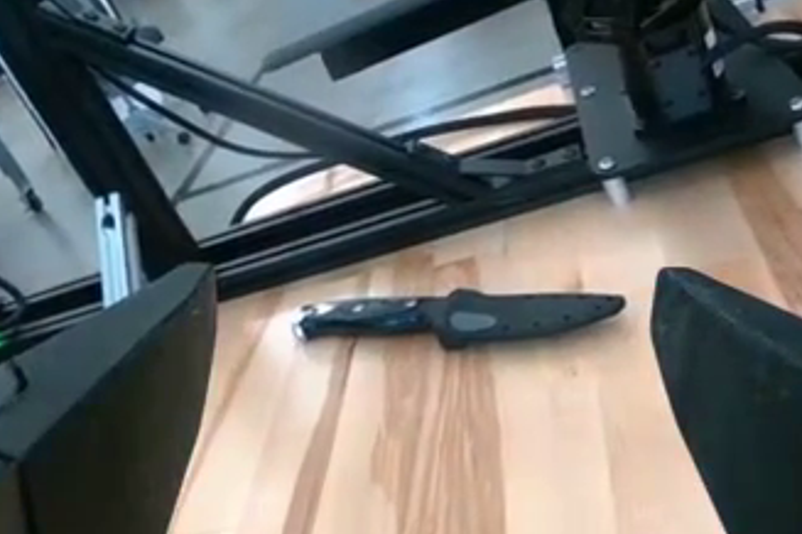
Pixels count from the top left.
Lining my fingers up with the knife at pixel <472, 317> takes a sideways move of 0.046 m right.
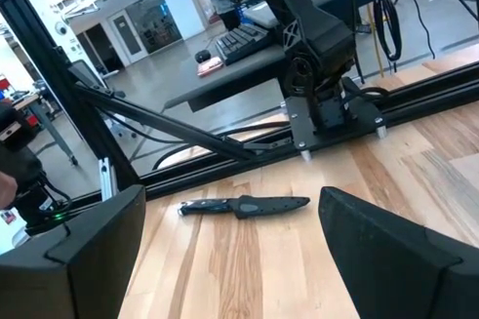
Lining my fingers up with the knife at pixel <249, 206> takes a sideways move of 0.049 m right.
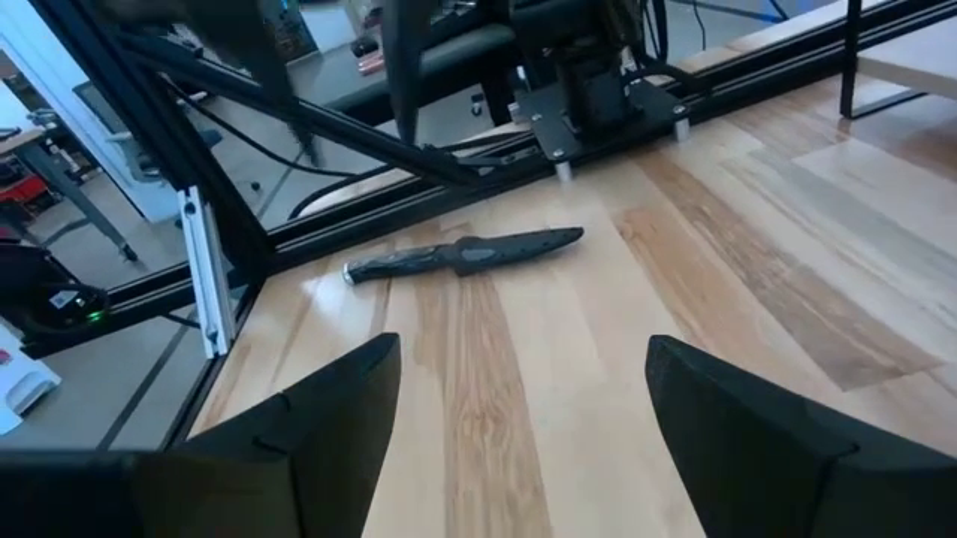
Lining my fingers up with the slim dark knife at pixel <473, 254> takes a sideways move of 0.015 m left.
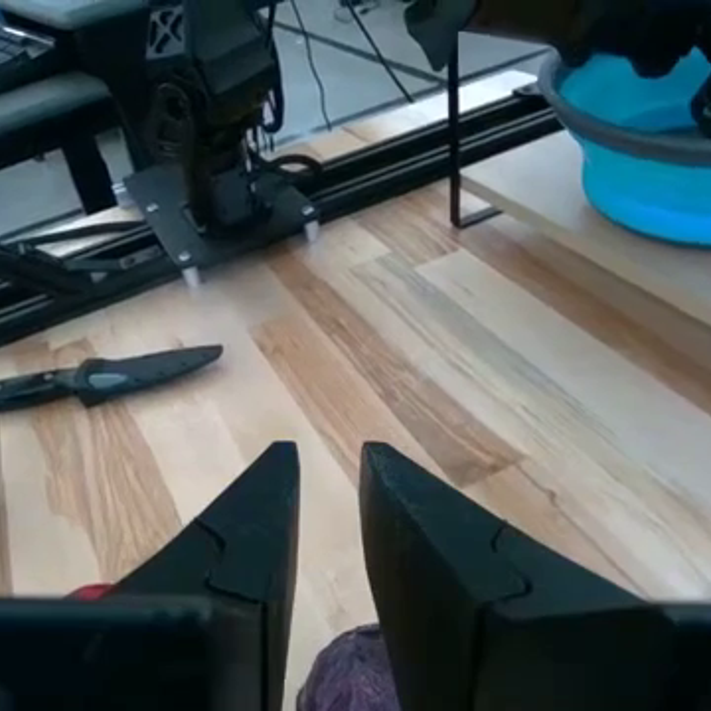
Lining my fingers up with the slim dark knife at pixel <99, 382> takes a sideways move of 0.120 m left.
